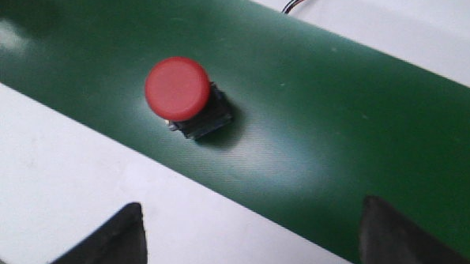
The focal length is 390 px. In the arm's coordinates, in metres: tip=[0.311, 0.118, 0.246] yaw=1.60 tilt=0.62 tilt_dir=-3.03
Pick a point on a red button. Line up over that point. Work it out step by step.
Red button: pixel (178, 84)
Spot straight below the gripper: (273, 226)
Offset right in the image ~ -0.048 m
Offset up in the image ~ 0.076 m
Image right, in the arm's axes = (cos(yaw), sin(yaw)) = (cos(1.60), sin(1.60)) = (-0.029, 1.000)
Image up, in the arm's axes = (-sin(yaw), cos(yaw)) = (-1.000, -0.029)
Move = offset right * image right + offset up * image up = -0.048 * (-0.029, 1.000) + 0.076 * (-1.000, -0.029) = (-0.075, -0.050) m
Target = tip + move = (0.311, 0.118) + (-0.075, -0.050) = (0.236, 0.068) m
Length of the move = sqrt((-0.075)**2 + (-0.050)**2) = 0.090 m
Lined up already (within 0.02 m)? 0.090 >= 0.02, so no
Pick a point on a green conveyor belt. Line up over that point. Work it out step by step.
Green conveyor belt: pixel (341, 122)
Spot straight below the gripper: (273, 226)
Offset right in the image ~ 0.052 m
Offset up in the image ~ 0.072 m
Image right, in the arm's axes = (cos(yaw), sin(yaw)) = (cos(1.60), sin(1.60)) = (-0.029, 1.000)
Image up, in the arm's axes = (-sin(yaw), cos(yaw)) = (-1.000, -0.029)
Move = offset right * image right + offset up * image up = 0.052 * (-0.029, 1.000) + 0.072 * (-1.000, -0.029) = (-0.074, 0.050) m
Target = tip + move = (0.311, 0.118) + (-0.074, 0.050) = (0.237, 0.168) m
Length of the move = sqrt((-0.074)**2 + 0.050**2) = 0.089 m
Lined up already (within 0.02 m)? 0.089 >= 0.02, so no
